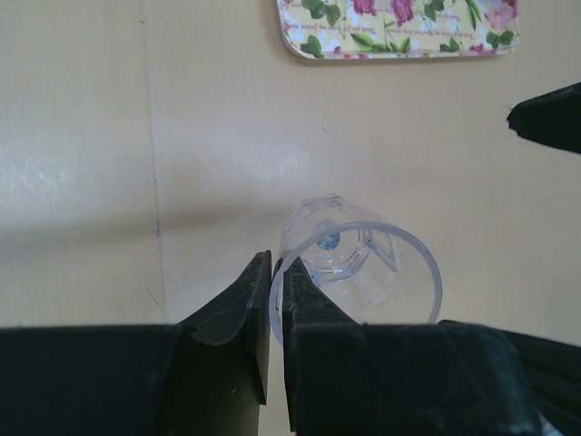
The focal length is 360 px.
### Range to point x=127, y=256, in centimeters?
about 23.6 centimeters

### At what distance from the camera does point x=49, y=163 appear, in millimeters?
about 213 millimeters

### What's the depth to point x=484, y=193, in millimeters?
about 399 millimeters

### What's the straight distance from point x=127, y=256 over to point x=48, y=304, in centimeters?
about 5.3 centimeters

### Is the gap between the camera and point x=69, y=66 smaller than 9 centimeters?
no

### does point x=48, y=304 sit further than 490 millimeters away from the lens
no

